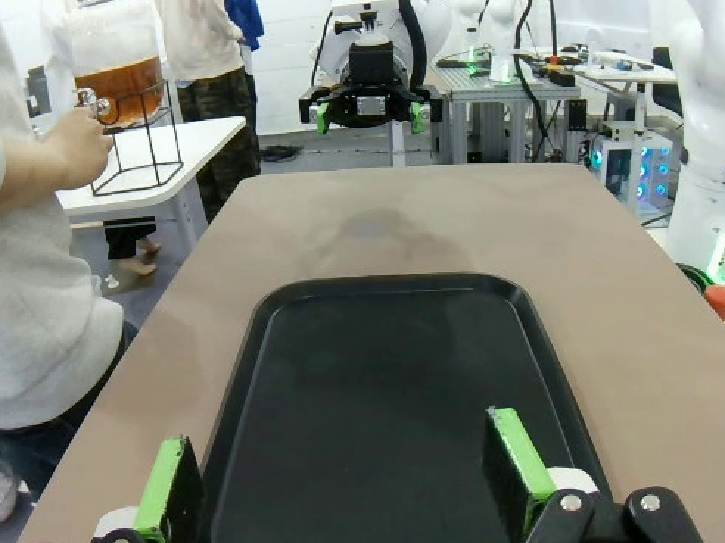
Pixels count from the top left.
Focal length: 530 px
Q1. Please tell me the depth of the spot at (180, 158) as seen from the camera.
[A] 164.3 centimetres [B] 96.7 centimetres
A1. B

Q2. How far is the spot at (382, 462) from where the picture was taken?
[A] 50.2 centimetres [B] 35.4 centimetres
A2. B

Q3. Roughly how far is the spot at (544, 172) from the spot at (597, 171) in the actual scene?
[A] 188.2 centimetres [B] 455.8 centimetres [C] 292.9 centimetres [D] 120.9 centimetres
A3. A

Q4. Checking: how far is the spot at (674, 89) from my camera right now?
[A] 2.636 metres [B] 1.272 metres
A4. A

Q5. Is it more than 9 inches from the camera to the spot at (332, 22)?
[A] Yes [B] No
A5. A

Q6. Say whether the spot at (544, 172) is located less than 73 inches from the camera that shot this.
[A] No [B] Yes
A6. B

